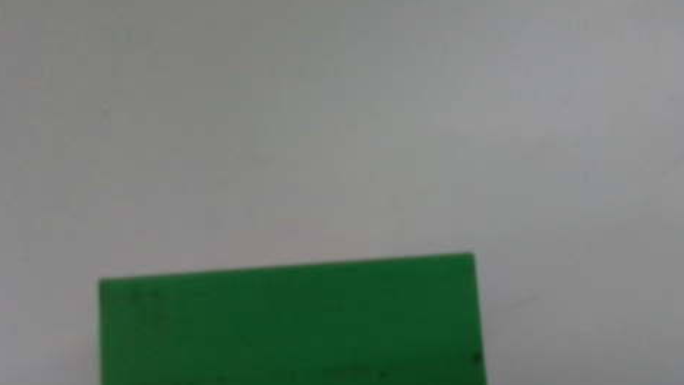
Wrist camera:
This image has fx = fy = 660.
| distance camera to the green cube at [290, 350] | 8.5 cm |
